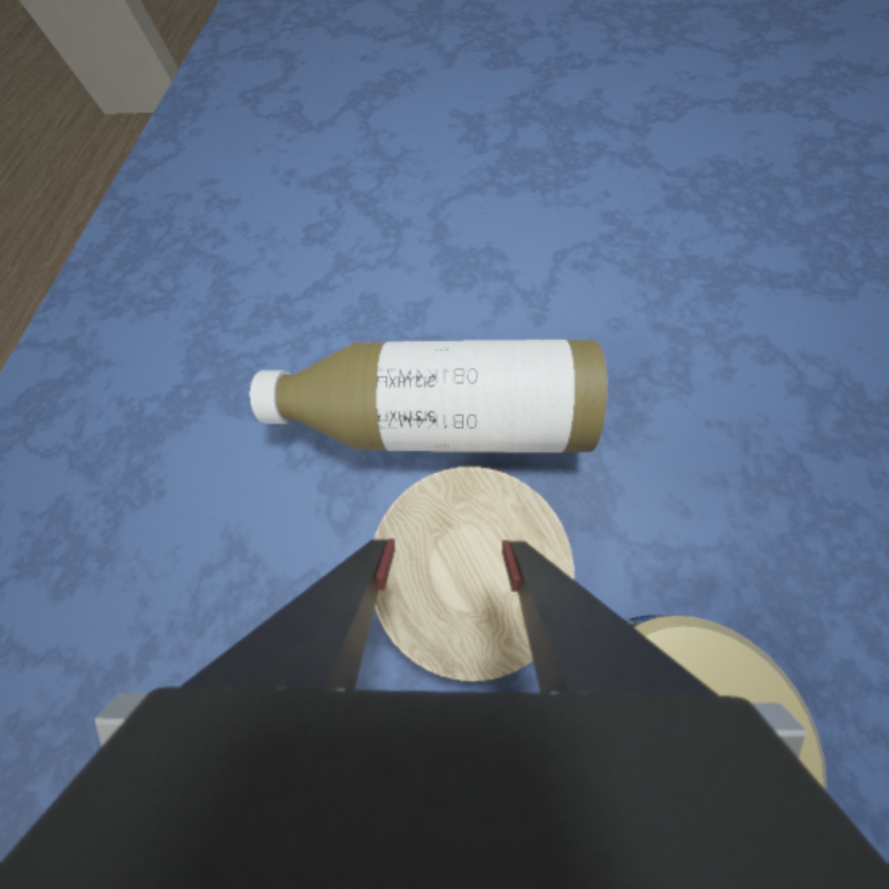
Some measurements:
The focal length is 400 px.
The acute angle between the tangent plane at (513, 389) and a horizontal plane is 23°.
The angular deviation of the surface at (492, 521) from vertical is 51°.
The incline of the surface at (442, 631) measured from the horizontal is 39°.
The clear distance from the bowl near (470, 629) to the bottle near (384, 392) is 9 millimeters.
